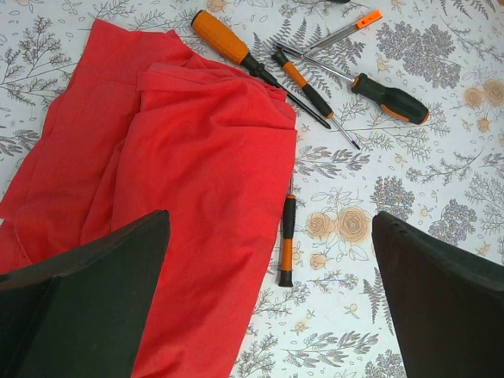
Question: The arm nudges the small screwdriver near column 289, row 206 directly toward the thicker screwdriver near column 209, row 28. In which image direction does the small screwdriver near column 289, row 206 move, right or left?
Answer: Left

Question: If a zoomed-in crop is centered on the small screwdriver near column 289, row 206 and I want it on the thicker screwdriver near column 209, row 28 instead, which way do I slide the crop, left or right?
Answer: Left

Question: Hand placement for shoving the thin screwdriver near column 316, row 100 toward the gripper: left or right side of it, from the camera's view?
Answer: Right

